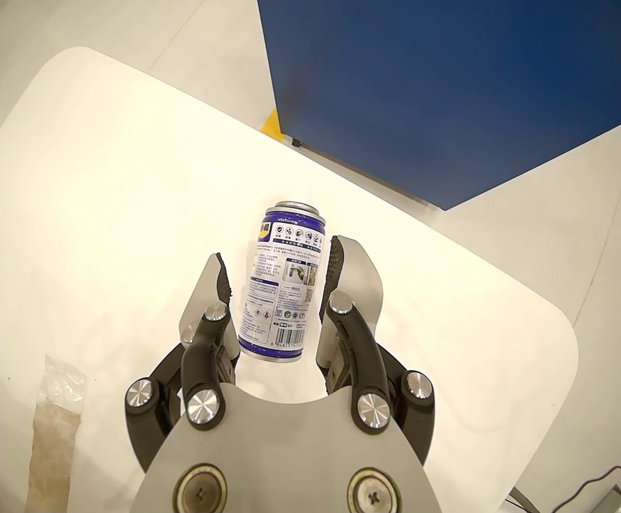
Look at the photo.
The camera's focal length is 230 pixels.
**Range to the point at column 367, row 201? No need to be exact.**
I'd say 19 cm.

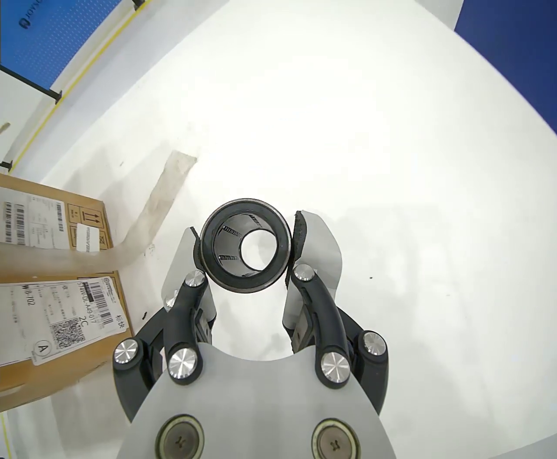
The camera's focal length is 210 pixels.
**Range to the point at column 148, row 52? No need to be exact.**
I'd say 159 cm.

